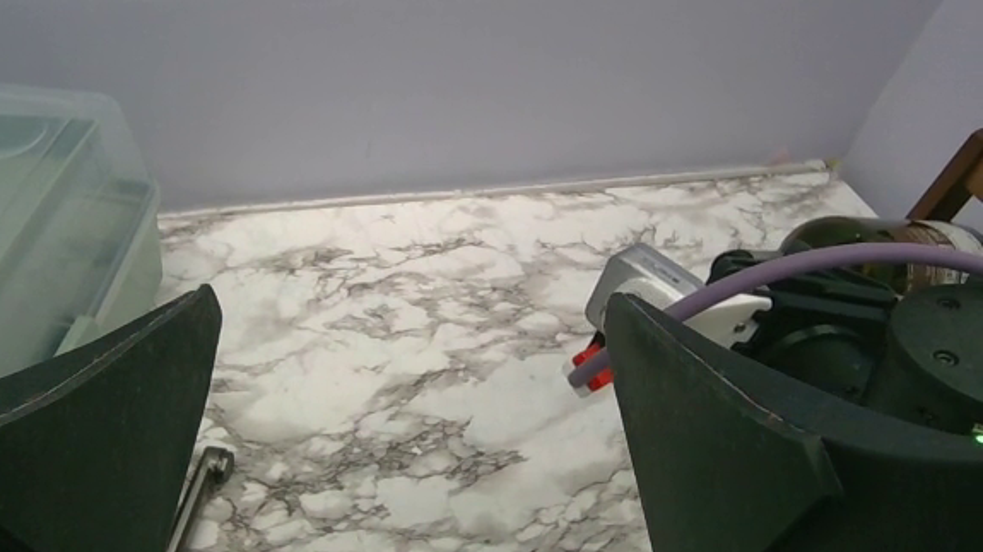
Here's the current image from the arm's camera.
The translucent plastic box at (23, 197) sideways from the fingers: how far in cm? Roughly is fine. 27 cm to the left.
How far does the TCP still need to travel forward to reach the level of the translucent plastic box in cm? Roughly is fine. Roughly 21 cm.
